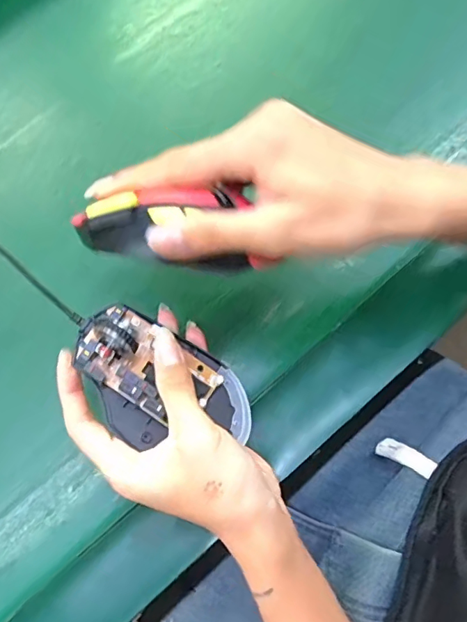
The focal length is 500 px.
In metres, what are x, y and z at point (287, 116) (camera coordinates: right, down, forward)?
(0.024, -0.092, 0.272)

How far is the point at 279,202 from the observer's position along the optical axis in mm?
262

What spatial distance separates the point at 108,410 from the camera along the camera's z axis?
27.9cm

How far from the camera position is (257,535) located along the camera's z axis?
0.253 m

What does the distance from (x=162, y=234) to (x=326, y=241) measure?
0.081 metres

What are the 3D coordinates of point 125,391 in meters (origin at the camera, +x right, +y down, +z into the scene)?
(-0.063, 0.048, 0.281)

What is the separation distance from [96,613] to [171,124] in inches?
17.15

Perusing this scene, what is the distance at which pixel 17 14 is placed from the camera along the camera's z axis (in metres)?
0.450

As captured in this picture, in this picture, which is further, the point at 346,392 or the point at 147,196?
the point at 346,392

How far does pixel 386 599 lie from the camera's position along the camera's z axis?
0.306 meters

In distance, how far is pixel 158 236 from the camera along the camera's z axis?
0.843 ft

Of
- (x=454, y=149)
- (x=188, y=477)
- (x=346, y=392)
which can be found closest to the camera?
(x=188, y=477)

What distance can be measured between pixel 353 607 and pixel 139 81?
1.539ft

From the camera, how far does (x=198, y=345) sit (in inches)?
12.13

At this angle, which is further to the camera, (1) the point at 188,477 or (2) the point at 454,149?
(2) the point at 454,149

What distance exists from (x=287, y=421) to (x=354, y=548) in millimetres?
99

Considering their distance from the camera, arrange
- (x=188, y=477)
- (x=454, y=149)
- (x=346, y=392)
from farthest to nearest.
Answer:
(x=454, y=149), (x=346, y=392), (x=188, y=477)

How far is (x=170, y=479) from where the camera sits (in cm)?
25.1

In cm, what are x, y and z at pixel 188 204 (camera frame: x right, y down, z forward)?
(-2.5, -5.1, 26.8)

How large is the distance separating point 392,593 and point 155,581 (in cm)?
15.0

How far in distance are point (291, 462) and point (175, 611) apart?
19.3 cm

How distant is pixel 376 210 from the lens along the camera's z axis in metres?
0.264
